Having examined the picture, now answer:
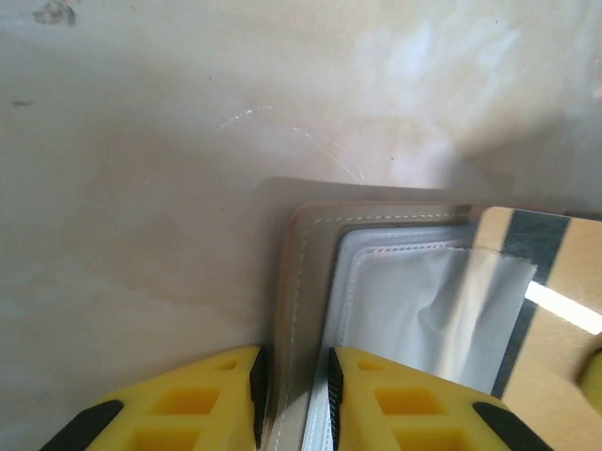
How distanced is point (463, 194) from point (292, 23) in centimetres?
6.8

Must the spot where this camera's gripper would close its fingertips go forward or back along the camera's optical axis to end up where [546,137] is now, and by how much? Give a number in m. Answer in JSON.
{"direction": "forward", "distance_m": 0.023}

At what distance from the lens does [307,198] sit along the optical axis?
84 mm

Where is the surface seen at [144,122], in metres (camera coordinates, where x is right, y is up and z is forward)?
(-0.026, 0.018, 0.064)

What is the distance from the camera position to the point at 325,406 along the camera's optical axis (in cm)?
9.6

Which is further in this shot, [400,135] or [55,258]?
[400,135]

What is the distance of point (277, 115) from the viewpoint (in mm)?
74

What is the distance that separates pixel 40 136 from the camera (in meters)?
0.058

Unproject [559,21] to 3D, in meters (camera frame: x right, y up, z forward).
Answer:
(0.074, 0.058, 0.102)

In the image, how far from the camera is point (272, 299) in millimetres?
88

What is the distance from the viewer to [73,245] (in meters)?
0.065

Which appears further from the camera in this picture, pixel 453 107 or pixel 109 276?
pixel 453 107

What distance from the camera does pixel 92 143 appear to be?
61 millimetres

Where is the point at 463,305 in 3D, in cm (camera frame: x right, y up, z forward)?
(4.9, -2.2, 10.7)

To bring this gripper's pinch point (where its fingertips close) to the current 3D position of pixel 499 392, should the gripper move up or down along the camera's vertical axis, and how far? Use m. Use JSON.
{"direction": "down", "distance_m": 0.019}

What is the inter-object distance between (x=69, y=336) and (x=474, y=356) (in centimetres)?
11.2

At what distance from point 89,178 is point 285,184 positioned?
0.037m

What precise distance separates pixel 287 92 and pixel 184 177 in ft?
0.086

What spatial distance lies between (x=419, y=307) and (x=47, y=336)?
88mm

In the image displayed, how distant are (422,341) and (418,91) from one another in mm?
69

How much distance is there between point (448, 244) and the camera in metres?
0.100

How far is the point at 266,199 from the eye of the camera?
7.9cm

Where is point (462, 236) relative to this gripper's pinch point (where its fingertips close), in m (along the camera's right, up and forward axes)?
(0.045, 0.032, 0.008)

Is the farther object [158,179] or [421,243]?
[421,243]

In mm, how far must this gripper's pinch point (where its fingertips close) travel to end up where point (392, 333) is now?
27
